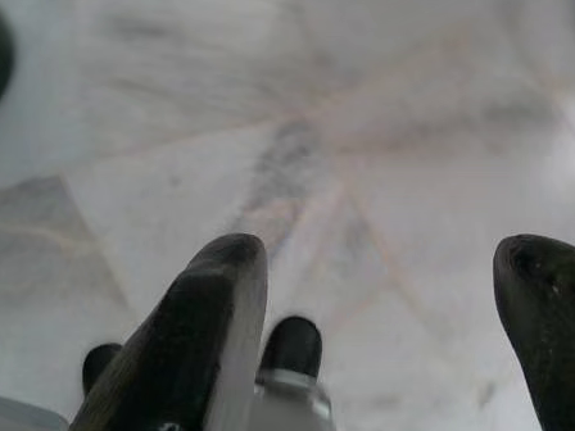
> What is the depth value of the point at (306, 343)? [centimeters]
67.7 cm.
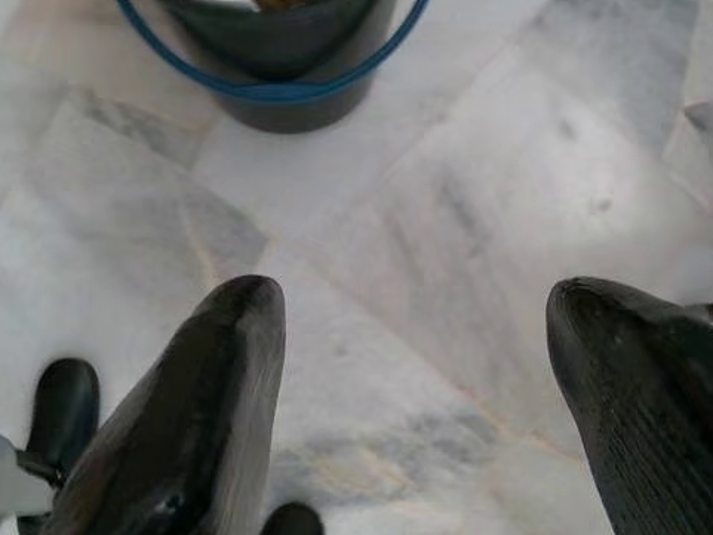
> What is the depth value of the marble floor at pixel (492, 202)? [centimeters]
75.6 cm.
